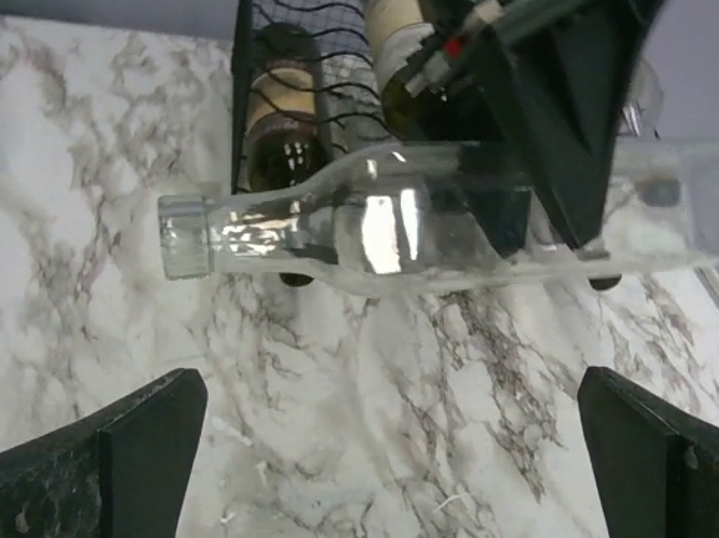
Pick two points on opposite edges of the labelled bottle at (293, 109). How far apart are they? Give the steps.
Real size ≈ 6.6 cm
Opposite edges: (247, 105), (325, 112)
Size in pixels = √((325 - 247)² + (112 - 105)²) = 78 px
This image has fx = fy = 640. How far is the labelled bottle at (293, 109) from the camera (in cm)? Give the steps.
Distance = focal length · real size / size in pixels = 640 · 6.6 / 78 = 54.2 cm
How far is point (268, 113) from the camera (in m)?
0.529
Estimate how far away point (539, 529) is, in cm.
47.6
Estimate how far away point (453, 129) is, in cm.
28.6
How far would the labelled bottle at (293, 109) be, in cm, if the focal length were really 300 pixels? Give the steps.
Distance = focal length · real size / size in pixels = 300 · 6.6 / 78 = 25.4 cm
